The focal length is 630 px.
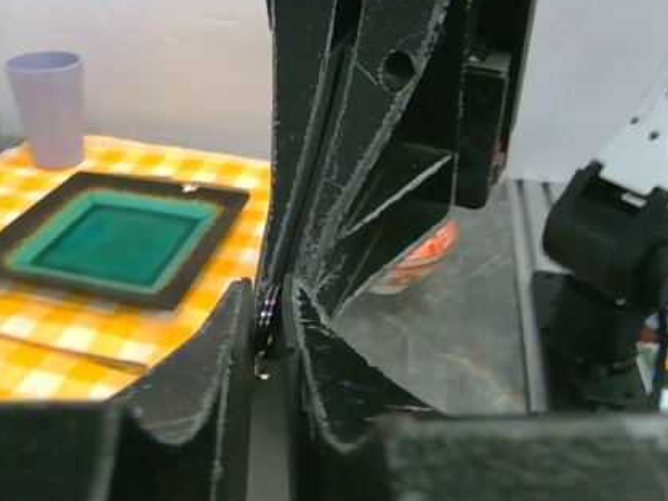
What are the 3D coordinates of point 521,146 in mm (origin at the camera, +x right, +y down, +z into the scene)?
(221, -124, 761)

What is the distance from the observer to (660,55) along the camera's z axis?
0.681m

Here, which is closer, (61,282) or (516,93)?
(516,93)

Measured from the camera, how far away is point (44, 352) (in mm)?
469

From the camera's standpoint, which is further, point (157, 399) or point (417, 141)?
point (417, 141)

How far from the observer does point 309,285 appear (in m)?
0.157

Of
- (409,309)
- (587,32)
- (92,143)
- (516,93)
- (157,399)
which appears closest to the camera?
(157,399)

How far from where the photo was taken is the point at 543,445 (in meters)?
0.035

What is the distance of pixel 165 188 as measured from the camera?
26.78 inches

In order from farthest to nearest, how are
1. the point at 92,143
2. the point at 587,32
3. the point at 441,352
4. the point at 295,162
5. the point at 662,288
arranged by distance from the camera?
the point at 92,143 → the point at 587,32 → the point at 441,352 → the point at 662,288 → the point at 295,162

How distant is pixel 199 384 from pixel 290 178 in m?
0.080

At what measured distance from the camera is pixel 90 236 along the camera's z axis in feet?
1.951

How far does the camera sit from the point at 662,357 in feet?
1.614

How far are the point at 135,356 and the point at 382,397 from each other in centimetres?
42.2

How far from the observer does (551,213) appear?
0.461 m

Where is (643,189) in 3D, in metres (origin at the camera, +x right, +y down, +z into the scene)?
(0.198, -0.040, 0.420)

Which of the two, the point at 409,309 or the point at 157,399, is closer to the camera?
the point at 157,399

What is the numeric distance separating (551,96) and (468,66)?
60.2cm

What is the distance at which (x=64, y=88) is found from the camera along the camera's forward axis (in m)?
0.682

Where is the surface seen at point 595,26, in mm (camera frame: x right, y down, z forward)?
(275, -237, 673)

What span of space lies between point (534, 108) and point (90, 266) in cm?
51.5

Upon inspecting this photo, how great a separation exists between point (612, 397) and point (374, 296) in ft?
0.654

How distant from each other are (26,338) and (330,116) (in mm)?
419
